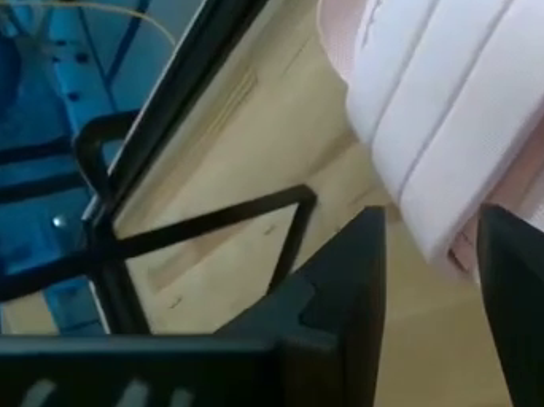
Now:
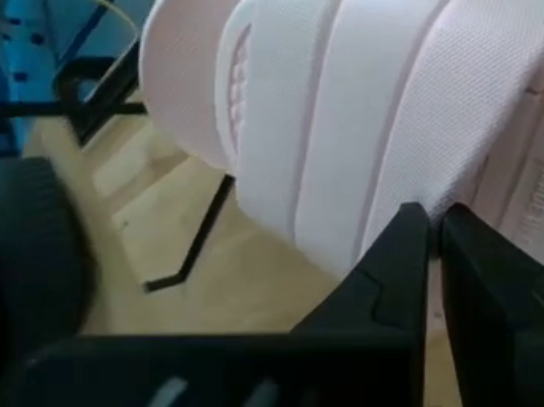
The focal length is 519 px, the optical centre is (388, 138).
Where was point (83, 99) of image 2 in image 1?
[108, 166]
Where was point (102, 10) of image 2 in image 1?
[137, 20]
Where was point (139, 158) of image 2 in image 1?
hidden
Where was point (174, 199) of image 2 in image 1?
[223, 281]
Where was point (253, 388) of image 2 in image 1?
on the gripper
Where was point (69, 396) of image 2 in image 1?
on the gripper
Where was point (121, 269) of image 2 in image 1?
out of view
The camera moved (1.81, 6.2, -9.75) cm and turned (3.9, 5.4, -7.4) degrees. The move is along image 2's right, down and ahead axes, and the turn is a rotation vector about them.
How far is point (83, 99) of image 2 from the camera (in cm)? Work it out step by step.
Match in image 1: (108, 166)
Lens distortion: small
Corrected for the turn = (108, 166) rotated by (-3.9, -5.4, 7.4) degrees = (36, 162)
Parallax in y = 162 - 99 = 63 px
Pixels from centre = 162 - 138 = 24 px
Depth = (focal length · move down - pixels from centre · move ahead) / parallax = (519 · 6.2 - 24 · (-9.75)) / 63 = (3217.8 - (-234)) / 63 = 3451.8 / 63 = 54.8 cm
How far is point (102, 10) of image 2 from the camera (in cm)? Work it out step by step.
Match in image 1: (137, 20)
Lens distortion: small
Corrected for the turn = (137, 20) rotated by (-3.9, -5.4, 7.4) degrees = (94, 16)
Parallax in x = 94 - 102 = -8 px, too small to triangulate
Estimated depth ≈ 268.6 cm
